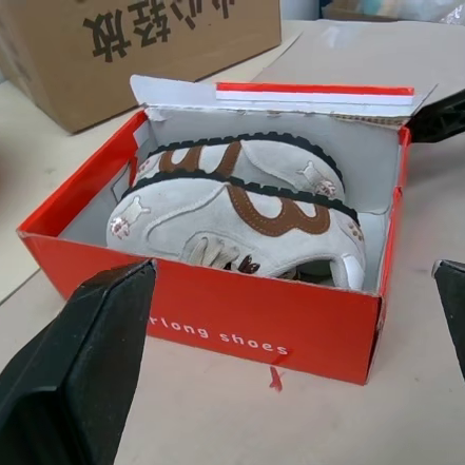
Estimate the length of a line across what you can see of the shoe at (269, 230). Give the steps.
Actual span ≈ 14.8 cm
Edge pixels: (118, 204), (364, 247)
Apparent span = sqrt((364 - 118)^2 + (247 - 204)^2) = 250 px
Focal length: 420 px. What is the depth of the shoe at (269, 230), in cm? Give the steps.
Depth = focal length * actual span / apparent span = 420 * 14.8 / 250 = 24.9 cm
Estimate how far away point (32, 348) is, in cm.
6.6
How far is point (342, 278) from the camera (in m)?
0.226
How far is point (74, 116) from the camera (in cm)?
46.3
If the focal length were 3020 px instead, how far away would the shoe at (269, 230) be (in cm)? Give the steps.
Depth = focal length * actual span / apparent span = 3020 * 14.8 / 250 = 178.8 cm
